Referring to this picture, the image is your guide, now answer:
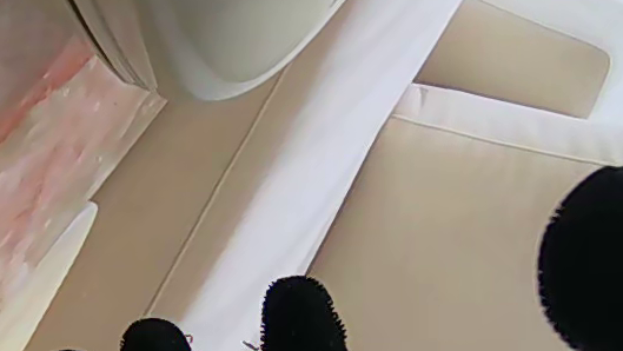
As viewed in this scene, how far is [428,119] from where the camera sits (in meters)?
0.483

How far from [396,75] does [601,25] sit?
197 mm

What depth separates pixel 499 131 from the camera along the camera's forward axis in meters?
0.483

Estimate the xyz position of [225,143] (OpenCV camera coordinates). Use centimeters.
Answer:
(-6.6, -2.4, 49.1)

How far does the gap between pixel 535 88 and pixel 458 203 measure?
164 millimetres

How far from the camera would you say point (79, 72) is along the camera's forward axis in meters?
0.344

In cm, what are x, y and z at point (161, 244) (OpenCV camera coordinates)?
(-10.6, 4.8, 44.8)

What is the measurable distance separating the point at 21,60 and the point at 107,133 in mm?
145

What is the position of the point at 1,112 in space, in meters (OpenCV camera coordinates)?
(-0.147, -0.031, 0.292)

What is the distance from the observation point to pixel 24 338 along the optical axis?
1.297ft

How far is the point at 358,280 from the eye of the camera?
0.408m

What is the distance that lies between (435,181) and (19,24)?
282 millimetres

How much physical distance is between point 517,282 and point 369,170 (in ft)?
0.378

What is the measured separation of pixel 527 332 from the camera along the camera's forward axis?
0.403 m

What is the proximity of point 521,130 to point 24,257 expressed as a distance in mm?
349

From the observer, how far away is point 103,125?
41.3 centimetres

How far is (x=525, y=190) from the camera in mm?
453

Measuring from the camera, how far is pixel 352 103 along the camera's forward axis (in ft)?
1.675
